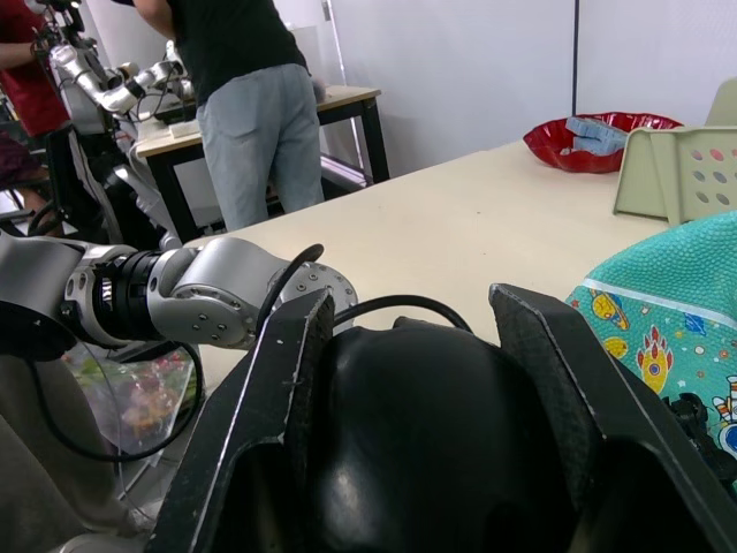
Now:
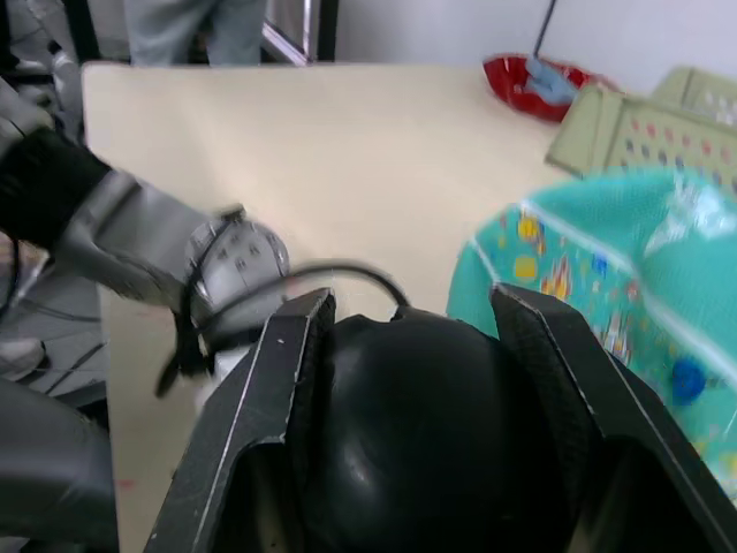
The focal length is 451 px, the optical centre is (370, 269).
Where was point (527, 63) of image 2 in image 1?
[568, 123]
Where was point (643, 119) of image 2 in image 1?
[703, 147]
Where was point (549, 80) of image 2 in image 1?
[594, 132]
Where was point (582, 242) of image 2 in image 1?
[667, 306]
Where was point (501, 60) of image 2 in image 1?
[540, 128]
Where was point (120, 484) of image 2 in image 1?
out of view
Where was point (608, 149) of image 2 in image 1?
[677, 185]
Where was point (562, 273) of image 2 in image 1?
[656, 342]
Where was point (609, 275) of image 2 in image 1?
[711, 333]
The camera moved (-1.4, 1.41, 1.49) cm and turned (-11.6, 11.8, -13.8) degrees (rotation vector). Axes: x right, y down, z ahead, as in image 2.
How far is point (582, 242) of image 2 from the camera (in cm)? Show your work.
Match in image 1: (667, 306)
Lens distortion: small
With the camera's turn undone = (667, 306) rotated by (11.6, -11.8, 13.8) degrees = (542, 268)
Parallax in x = 542 - 582 = -40 px
Pixels from centre = 542 - 370 = 172 px
Depth = (focal length * move right - pixels from centre * move ahead) / parallax = (451 * (-1.4) - 172 * 1.49) / (-40) = (-631.4 - 256.28) / (-40) = -887.68 / (-40) = 22.2 cm
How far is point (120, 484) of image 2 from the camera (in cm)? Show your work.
Match in image 1: out of view, so can't triangulate
Estimated depth: about 23.5 cm
